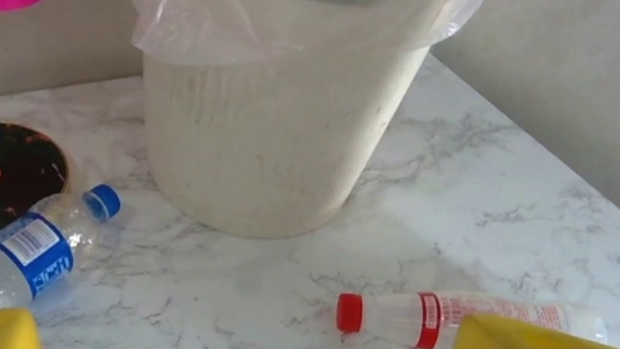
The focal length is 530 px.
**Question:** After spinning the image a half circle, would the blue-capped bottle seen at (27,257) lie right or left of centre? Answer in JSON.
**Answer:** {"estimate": "right"}

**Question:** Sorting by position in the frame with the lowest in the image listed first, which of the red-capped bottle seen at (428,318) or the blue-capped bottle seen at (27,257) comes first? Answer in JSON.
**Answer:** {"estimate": "the red-capped bottle"}

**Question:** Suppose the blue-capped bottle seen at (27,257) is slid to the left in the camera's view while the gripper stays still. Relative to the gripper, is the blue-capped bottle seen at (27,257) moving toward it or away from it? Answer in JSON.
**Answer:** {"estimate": "away from it"}

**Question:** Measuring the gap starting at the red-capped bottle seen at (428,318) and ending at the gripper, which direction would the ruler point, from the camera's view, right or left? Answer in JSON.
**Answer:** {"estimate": "left"}

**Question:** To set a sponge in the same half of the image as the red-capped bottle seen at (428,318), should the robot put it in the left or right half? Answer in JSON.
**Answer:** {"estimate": "right"}

